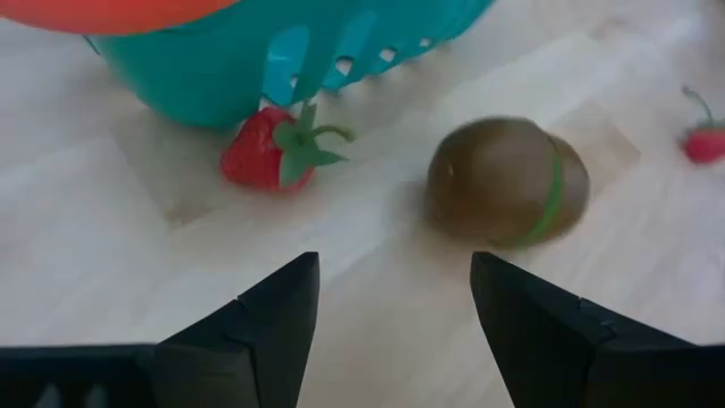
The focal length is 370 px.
### With pixel columns counted from the left edge, is the centre column minus the brown oval kiwi's column negative or positive?
Negative

### If the camera rolled a full turn around its lens axis, which side of the image would the brown oval kiwi be on, left or right?
Right

